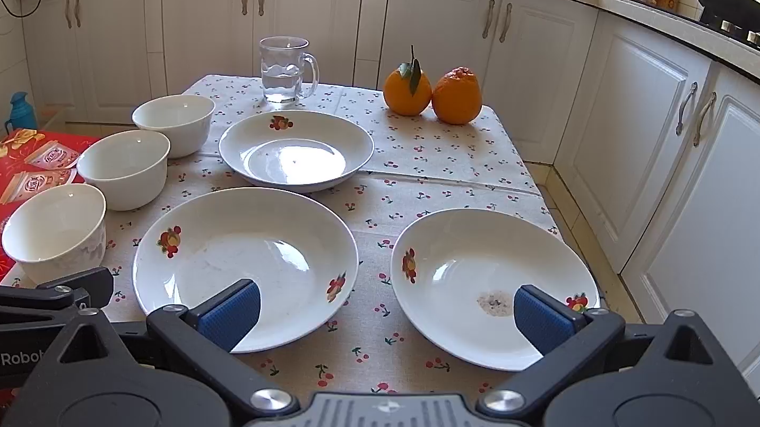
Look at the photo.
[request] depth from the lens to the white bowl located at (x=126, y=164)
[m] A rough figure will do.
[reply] 0.38 metres from the camera.
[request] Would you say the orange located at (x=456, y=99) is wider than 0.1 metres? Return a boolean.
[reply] false
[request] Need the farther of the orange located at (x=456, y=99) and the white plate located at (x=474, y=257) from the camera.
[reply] That would be the orange.
